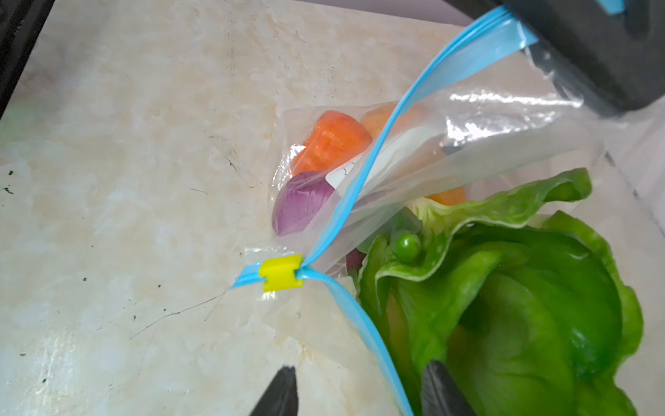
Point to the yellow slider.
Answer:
(279, 272)

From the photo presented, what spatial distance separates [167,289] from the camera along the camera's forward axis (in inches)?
10.15

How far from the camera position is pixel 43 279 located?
24.6cm

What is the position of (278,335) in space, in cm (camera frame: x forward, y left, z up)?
(25.7, 3.8, -8.7)

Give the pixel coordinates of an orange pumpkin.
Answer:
(334, 139)

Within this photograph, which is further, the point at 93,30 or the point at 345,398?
the point at 93,30

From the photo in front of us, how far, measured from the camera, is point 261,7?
0.464m

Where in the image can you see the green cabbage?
[516, 320]

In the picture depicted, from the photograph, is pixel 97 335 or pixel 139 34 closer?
pixel 97 335

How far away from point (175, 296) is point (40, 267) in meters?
0.089

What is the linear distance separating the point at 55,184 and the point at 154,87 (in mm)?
125

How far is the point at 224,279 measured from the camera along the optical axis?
0.883ft

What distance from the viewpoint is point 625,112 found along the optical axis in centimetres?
8.2

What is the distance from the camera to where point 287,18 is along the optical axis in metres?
0.463

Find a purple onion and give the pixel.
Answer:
[304,202]

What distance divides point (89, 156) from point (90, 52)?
130 millimetres

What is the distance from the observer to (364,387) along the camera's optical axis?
25.0 centimetres

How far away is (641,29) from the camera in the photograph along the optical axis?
3.02 inches

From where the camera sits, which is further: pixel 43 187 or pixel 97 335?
pixel 43 187

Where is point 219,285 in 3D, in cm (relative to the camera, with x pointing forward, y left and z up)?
(26.6, 8.4, -5.4)

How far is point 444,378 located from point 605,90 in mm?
81
